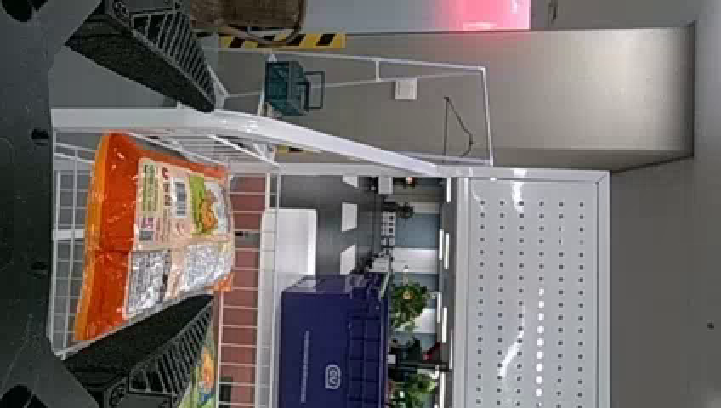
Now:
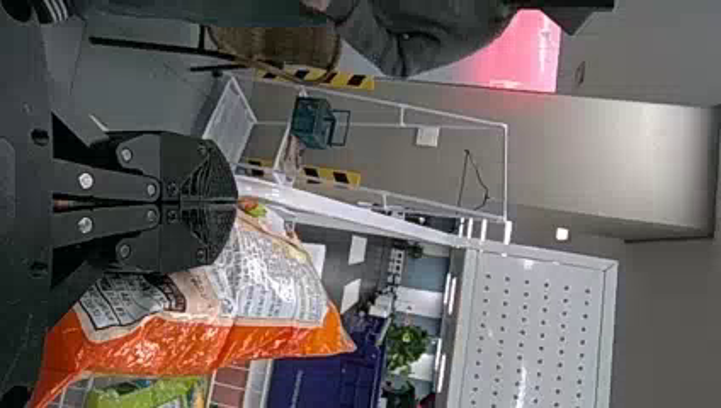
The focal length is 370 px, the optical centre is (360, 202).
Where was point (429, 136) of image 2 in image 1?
[407, 89]
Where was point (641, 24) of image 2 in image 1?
out of view
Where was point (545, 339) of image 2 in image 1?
[544, 256]
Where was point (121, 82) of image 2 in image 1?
[76, 64]
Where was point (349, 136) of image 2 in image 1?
[326, 98]
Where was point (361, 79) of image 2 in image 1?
[331, 37]
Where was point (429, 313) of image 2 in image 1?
[426, 270]
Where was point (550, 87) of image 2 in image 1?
[524, 25]
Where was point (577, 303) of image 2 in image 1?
[572, 218]
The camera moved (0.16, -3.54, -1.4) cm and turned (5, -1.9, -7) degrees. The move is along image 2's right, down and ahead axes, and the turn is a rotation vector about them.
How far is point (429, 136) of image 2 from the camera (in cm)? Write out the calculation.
Same point in image 1: (407, 89)
Lens distortion: small
With the camera's turn undone = (407, 89) rotated by (-5, 1.9, 7) degrees = (430, 130)
Parallax in y = 130 - 136 = -6 px, too small to triangulate
Depth ≈ 217.5 cm
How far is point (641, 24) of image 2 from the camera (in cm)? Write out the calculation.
Same point in image 1: out of view, so can't triangulate
Depth ≈ 295.0 cm
